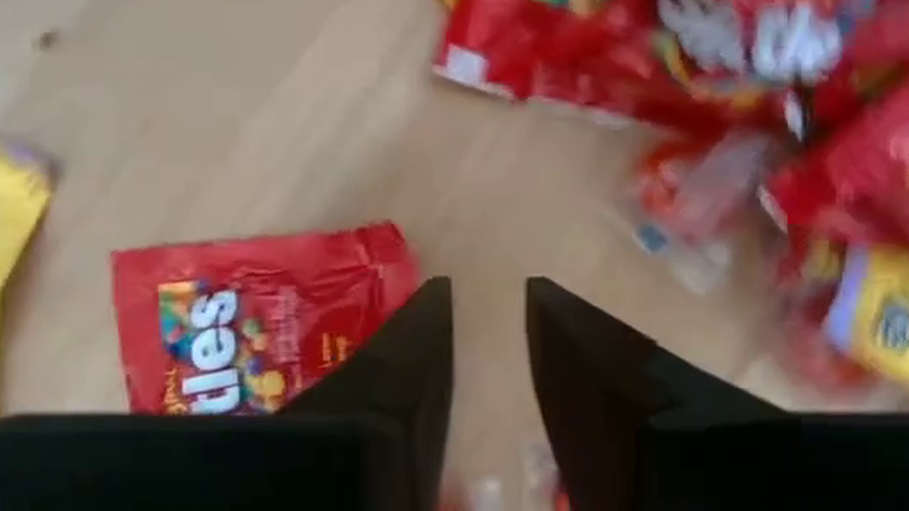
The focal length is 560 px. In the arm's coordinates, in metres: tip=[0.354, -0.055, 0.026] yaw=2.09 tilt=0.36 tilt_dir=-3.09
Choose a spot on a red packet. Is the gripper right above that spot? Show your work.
Red packet: pixel (253, 330)
Spot straight below the gripper: (454, 279)
Offset right in the image ≈ -0.049 m
Offset up in the image ≈ -0.009 m
Image right, in the arm's axes = (cos(yaw), sin(yaw)) = (cos(2.09), sin(2.09)) = (-0.496, 0.868)
Image up, in the arm's axes = (-sin(yaw), cos(yaw)) = (-0.868, -0.496)
Move = offset right × image right + offset up × image up = -0.049 × (-0.496, 0.868) + (-0.009) × (-0.868, -0.496) = (0.032, -0.038) m
Goal = tip + move = (0.354, -0.055) + (0.032, -0.038) = (0.386, -0.093) m
Length of the move = √(0.032² + (-0.038)²) = 0.050 m
Lined up (within 0.02 m)? 0.050 ≥ 0.02, so no
